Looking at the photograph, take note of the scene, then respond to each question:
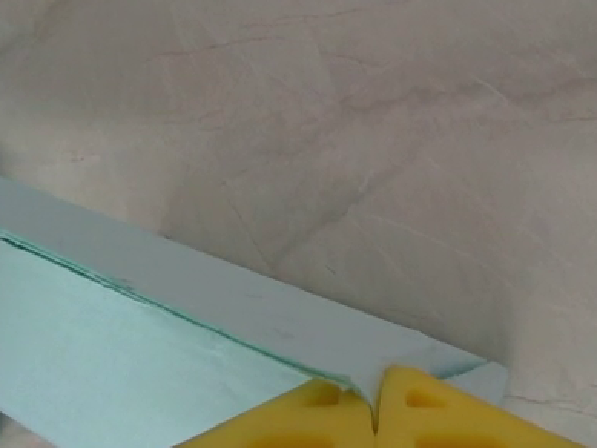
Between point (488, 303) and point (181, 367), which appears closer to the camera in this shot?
point (181, 367)

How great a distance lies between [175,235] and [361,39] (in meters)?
0.114

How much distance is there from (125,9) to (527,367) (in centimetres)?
23.3

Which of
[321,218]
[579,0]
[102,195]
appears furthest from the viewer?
[102,195]

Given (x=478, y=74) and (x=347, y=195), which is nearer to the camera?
(x=478, y=74)

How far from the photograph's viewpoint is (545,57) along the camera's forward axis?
0.668ft

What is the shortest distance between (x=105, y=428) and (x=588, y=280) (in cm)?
15.2

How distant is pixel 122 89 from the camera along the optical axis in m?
0.283

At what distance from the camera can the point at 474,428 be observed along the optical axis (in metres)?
0.071

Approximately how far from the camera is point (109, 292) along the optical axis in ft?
0.482

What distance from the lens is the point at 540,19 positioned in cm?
20.5

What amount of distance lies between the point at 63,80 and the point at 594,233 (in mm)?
248

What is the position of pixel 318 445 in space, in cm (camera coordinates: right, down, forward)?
(0.3, 2.6, 7.3)

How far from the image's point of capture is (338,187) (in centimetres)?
23.6

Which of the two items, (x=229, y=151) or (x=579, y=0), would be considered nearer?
(x=579, y=0)

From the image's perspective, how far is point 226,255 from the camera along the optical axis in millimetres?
256

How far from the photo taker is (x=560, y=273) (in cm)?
20.0

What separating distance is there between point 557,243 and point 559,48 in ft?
0.228

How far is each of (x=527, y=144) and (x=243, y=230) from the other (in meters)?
0.118

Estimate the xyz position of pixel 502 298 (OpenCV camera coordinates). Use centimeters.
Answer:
(7.2, 2.6, 20.8)

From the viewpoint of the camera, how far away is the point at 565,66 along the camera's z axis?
201mm

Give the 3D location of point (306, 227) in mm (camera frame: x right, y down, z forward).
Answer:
(4, 1, 242)

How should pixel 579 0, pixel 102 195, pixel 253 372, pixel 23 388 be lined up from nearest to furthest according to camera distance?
pixel 253 372 → pixel 23 388 → pixel 579 0 → pixel 102 195
